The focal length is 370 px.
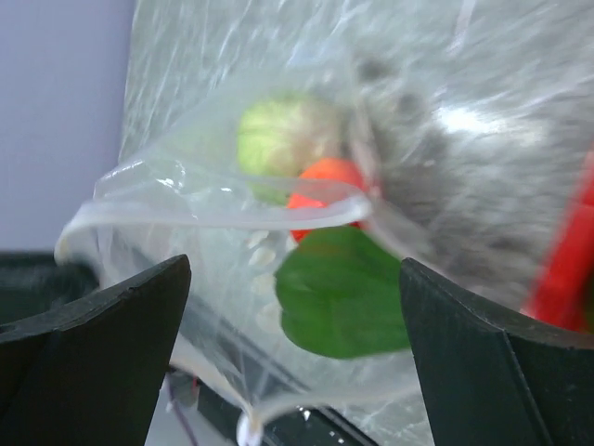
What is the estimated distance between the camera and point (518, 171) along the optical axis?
24.9 cm

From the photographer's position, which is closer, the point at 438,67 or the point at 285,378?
the point at 438,67

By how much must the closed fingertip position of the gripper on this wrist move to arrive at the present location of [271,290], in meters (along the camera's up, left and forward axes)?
(-0.059, 0.032, 0.260)

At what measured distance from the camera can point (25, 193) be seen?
557mm

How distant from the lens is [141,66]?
0.548 m

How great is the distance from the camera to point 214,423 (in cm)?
48.5

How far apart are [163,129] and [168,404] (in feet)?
1.371

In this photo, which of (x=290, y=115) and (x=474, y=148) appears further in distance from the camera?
(x=290, y=115)

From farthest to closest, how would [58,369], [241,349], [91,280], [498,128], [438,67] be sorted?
1. [241,349]
2. [438,67]
3. [498,128]
4. [91,280]
5. [58,369]

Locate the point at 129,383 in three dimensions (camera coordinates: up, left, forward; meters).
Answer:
(-0.046, 0.049, 0.102)

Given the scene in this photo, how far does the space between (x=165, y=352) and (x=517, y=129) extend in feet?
0.833

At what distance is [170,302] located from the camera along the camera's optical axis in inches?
5.15

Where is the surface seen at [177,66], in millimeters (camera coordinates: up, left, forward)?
(209, 172, 490)

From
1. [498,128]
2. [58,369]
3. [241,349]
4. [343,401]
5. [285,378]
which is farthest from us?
[241,349]

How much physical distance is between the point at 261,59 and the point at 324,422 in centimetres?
38.8

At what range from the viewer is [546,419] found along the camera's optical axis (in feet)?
0.199

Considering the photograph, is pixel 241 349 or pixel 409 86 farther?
pixel 241 349

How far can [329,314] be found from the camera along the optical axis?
0.214 metres

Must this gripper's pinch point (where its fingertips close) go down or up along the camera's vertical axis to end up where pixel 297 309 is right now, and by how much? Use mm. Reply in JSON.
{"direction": "down", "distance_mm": 34}

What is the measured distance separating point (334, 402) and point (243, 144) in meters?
0.266

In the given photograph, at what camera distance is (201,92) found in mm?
461

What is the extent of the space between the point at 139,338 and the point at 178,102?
0.452m

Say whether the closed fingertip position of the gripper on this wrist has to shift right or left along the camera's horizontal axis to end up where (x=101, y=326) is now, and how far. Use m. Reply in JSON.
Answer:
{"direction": "left", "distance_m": 0.044}

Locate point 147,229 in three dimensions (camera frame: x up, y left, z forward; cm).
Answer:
(-1.4, 24.8, 57.3)

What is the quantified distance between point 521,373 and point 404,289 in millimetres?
78

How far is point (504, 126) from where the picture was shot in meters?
0.253

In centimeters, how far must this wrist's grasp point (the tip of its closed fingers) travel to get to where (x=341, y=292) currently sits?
7.2
